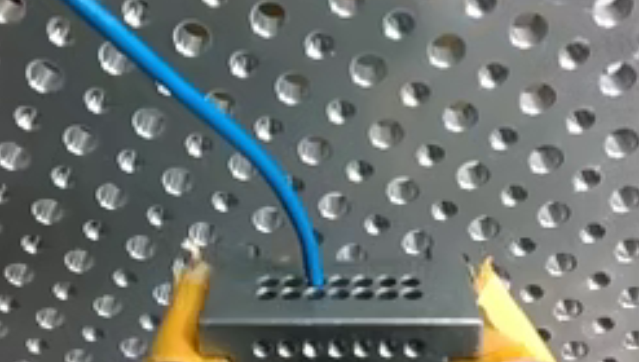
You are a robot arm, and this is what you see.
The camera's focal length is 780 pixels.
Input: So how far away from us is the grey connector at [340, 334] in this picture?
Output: 11.4cm.
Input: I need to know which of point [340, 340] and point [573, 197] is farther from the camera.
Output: Point [573, 197].
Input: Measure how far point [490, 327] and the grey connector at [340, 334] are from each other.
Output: 2.3cm.
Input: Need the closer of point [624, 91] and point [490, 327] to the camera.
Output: Point [490, 327].
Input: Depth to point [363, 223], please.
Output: 22.8cm.
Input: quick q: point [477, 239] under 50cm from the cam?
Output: Yes.
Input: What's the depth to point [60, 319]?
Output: 25.5cm.
